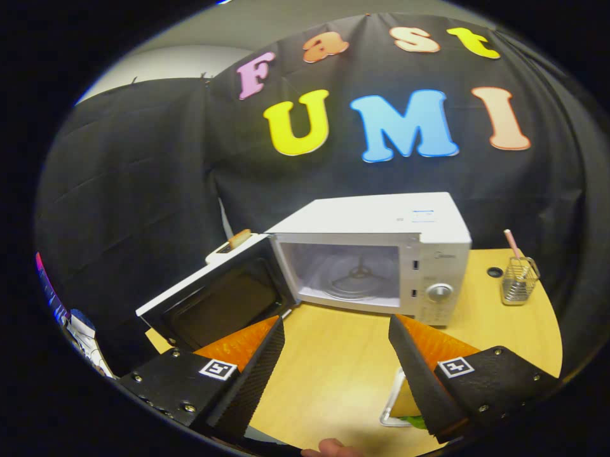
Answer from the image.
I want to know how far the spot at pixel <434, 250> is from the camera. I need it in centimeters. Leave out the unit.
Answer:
25.9
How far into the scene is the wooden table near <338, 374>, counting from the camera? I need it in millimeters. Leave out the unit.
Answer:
291
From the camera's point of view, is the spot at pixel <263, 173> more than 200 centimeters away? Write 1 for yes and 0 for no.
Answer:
0
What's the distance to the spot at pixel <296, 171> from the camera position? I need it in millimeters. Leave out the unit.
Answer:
863
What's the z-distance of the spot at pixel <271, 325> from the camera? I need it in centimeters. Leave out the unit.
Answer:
12.7
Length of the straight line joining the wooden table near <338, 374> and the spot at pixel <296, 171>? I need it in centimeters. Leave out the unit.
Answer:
82.7
